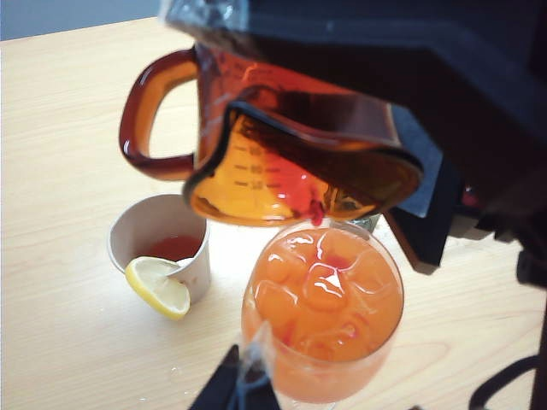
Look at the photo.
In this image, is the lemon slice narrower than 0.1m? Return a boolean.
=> true
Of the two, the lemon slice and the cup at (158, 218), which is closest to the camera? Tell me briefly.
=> The nearer one is the lemon slice.
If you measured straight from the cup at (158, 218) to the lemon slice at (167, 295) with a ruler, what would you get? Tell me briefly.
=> Best guess: 0.084m.
